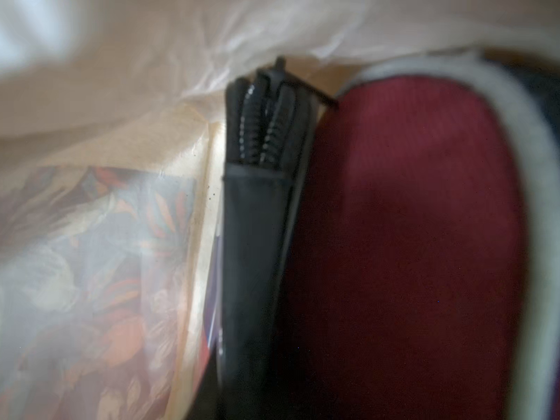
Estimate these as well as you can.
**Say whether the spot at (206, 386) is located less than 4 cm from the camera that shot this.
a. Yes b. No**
b

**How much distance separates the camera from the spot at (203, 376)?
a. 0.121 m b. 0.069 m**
b

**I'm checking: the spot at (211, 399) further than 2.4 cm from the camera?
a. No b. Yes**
b

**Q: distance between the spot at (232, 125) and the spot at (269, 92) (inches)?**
0.6 in.

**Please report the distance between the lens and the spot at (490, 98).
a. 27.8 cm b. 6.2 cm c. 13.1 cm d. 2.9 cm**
b

